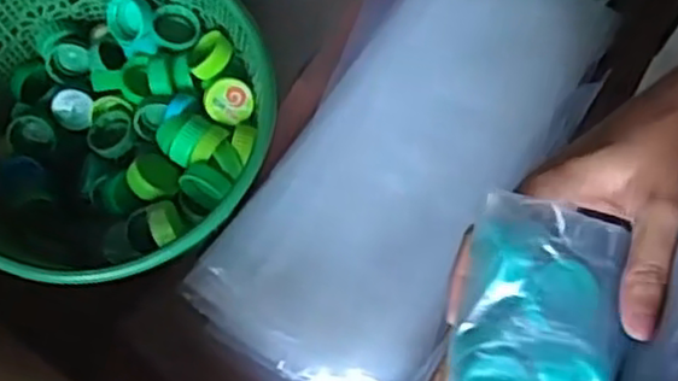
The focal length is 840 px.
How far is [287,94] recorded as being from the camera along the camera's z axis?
0.576 metres

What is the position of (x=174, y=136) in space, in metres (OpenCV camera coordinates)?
(-0.098, -0.032, 0.505)

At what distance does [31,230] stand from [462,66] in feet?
0.982

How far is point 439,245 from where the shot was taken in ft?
1.764

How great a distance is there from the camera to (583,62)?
0.571 meters

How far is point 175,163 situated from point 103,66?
0.268 feet

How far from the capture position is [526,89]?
57.0 centimetres

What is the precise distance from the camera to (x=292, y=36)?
593 millimetres

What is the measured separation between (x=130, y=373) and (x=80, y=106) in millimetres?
171

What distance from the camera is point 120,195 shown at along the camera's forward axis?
501mm

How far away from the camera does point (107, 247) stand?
495 millimetres

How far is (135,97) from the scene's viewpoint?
1.722 feet

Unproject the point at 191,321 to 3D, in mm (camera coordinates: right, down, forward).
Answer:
(-93, 83, 532)

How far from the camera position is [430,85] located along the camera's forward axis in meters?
0.576

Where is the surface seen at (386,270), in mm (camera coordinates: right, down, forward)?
(31, 52, 537)

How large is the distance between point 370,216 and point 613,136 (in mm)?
222

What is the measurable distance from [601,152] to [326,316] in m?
0.241

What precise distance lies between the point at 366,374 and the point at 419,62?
21.9 cm
